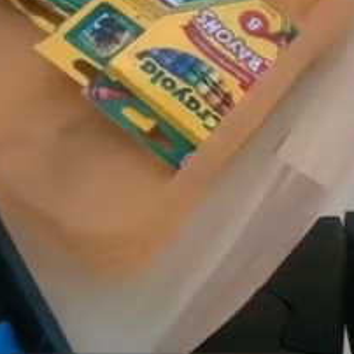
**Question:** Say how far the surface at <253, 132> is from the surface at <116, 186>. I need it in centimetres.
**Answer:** 7.2

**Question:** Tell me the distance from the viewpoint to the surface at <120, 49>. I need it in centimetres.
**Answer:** 30.3

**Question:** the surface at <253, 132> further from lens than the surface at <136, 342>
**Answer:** Yes

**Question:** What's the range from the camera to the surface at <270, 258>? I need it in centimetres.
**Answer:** 26.5

